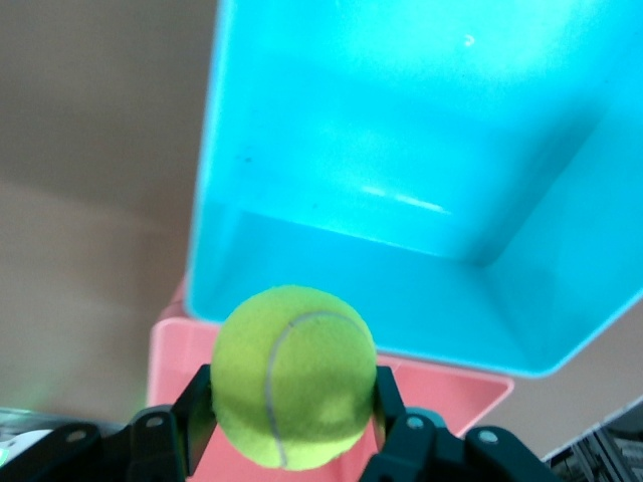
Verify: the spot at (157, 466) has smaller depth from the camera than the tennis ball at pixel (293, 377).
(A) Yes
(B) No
A

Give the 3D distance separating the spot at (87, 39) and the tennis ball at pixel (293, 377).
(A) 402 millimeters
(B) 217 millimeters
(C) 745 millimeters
B

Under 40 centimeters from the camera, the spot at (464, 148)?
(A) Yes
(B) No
A

